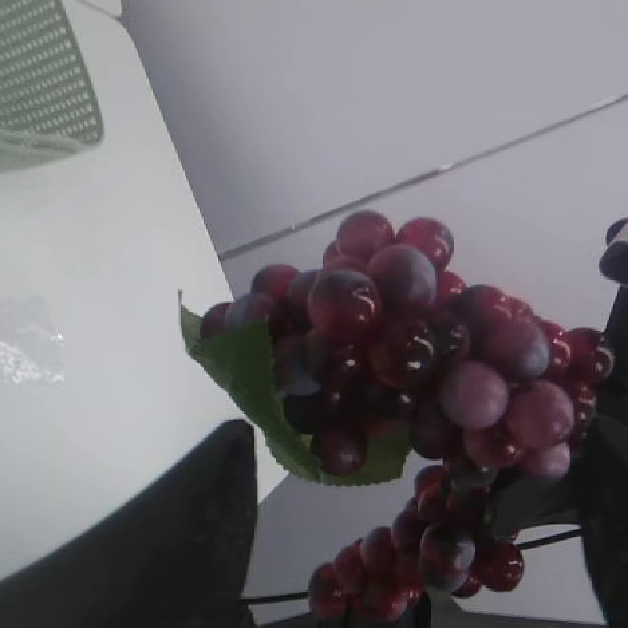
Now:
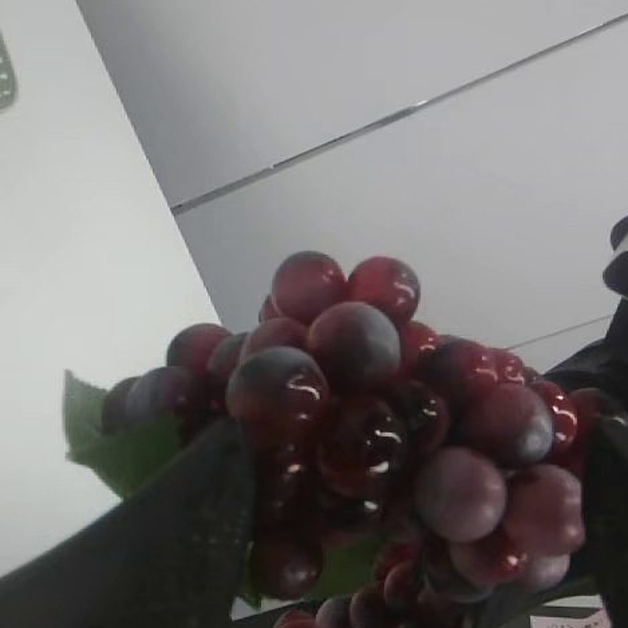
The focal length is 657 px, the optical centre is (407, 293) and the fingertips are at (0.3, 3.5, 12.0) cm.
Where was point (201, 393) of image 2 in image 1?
[281, 313]
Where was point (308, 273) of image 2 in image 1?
[366, 225]
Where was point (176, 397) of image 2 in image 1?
[263, 314]
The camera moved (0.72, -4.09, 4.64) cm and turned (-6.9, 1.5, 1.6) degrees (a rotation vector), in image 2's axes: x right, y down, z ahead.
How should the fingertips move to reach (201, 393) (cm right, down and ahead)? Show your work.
Match in image 1: (281, 313)
Lens distortion: small
Corrected for the turn = (281, 313) rotated by (6.9, -1.5, -1.6) degrees = (262, 237)
Parallax in y = 237 − 393 = -156 px
Pixels from centre = 237 − 293 = -56 px
Depth = (focal length × move down − pixels from centre × move ahead) ÷ parallax = (657 × (-4.09) − (-56) × 4.64) ÷ (-156) = (-2687.13 − (-259.84)) ÷ (-156) = -2427.29 ÷ (-156) = 15.6 cm
Right of the camera = (x − centre x) × depth ÷ focal length = (201 − 407) × 15.6 ÷ 657 = -4.9 cm
Down from the camera = (y − centre y) × depth ÷ focal length = (393 − 293) × 15.6 ÷ 657 = 2.4 cm
From the fingertips = (right, down, depth) − fingertips = (-4.9, 2.4, 15.6) − (0.3, 3.5, 12.0) = (-5.2, -1.1, 3.6) cm
Would closing now pinch that exact spot? no
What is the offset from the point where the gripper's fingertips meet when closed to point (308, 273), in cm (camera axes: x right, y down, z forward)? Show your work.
Match in image 1: (366, 225)
Lens distortion: small
Corrected for the turn = (366, 225) rotated by (6.9, -1.5, -1.6) degrees = (345, 145)
Parallax in y = 145 − 273 = -128 px
Pixels from centre = 145 − 293 = -148 px
Depth = (focal length × move down − pixels from centre × move ahead) ÷ parallax = (657 × (-4.09) − (-148) × 4.64) ÷ (-128) = (-2687.13 − (-686.72)) ÷ (-128) = -2000.41 ÷ (-128) = 15.6 cm
Right of the camera = (x − centre x) × depth ÷ focal length = (308 − 407) × 15.6 ÷ 657 = -2.4 cm
Down from the camera = (y − centre y) × depth ÷ focal length = (273 − 293) × 15.6 ÷ 657 = -0.5 cm
From the fingertips = (right, down, depth) − fingertips = (-2.4, -0.5, 15.6) − (0.3, 3.5, 12.0) = (-2.7, -4.0, 3.6) cm
Would closing now pinch that exact spot? no
